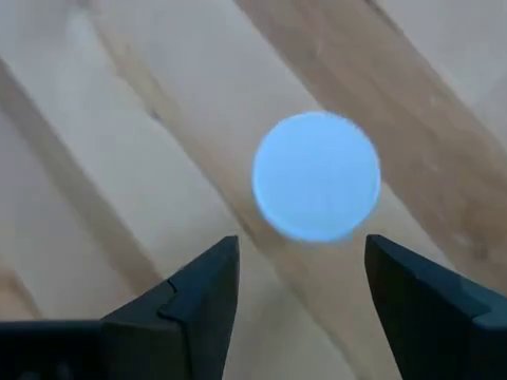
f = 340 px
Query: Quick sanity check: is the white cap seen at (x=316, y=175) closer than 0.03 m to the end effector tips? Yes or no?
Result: No.
